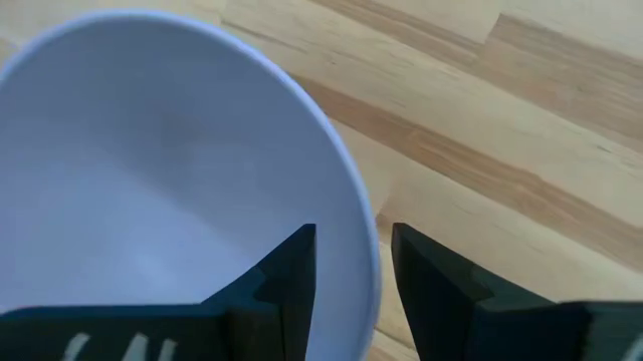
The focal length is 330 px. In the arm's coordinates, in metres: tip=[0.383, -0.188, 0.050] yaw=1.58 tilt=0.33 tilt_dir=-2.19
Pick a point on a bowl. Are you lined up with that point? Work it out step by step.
Bowl: pixel (175, 158)
Going straight down, the gripper lands at: (378, 202)
Offset right in the picture ≈ -0.089 m
Offset up in the picture ≈ 0.022 m
Picture right, in the arm's axes = (cos(yaw), sin(yaw)) = (cos(1.58), sin(1.58)) = (-0.009, 1.000)
Picture up, in the arm's axes = (-sin(yaw), cos(yaw)) = (-1.000, -0.009)
Move = offset right × picture right + offset up × picture up = -0.089 × (-0.009, 1.000) + 0.022 × (-1.000, -0.009) = (-0.021, -0.089) m
Target = tip + move = (0.383, -0.188) + (-0.021, -0.089) = (0.362, -0.277) m
Distance to move = √((-0.021)² + (-0.089)²) = 0.091 m
Lined up (within 0.02 m)? 0.091 ≥ 0.02, so no
